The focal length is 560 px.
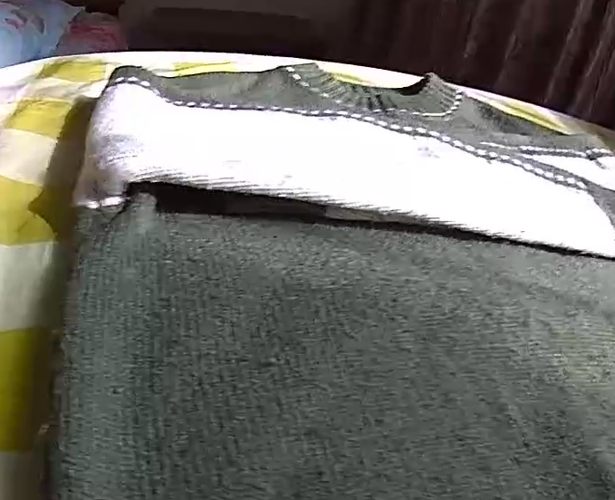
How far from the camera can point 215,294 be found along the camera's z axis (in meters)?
0.20

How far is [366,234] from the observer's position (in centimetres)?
25.9

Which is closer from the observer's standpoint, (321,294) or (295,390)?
(295,390)

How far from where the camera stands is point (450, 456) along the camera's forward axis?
160 millimetres

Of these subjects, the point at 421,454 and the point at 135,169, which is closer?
the point at 421,454

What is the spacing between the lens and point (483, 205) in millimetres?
272

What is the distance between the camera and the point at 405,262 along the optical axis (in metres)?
0.25

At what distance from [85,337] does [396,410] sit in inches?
4.07

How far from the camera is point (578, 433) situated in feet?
0.58

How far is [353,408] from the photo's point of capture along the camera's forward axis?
0.17 m

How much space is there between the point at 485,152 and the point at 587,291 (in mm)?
103

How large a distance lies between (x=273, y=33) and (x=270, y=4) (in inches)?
4.33

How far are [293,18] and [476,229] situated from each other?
184.6 cm

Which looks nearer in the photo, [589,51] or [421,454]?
[421,454]

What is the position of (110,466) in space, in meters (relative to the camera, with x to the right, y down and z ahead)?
(-0.053, 0.056, 0.134)

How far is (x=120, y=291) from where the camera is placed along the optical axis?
0.19 metres

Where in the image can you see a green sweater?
(425, 447)

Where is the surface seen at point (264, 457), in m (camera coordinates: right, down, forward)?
(-0.012, 0.057, 0.147)
